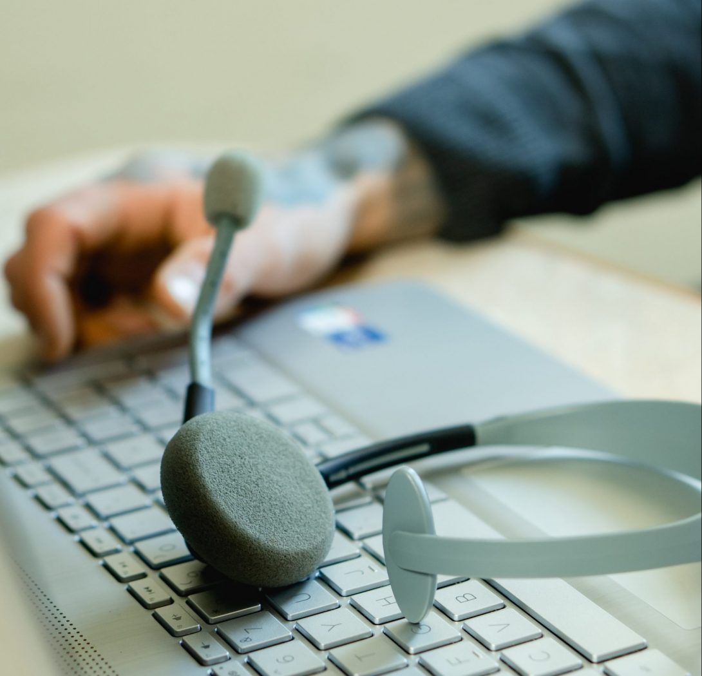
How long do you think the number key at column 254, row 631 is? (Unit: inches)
0.7 inches or so.
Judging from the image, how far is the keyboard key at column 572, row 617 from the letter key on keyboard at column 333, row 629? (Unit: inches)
Around 2.4 inches, point to point.
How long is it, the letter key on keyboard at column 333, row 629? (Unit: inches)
Maybe 0.7 inches.
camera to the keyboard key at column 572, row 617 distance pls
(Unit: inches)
14.4 inches.
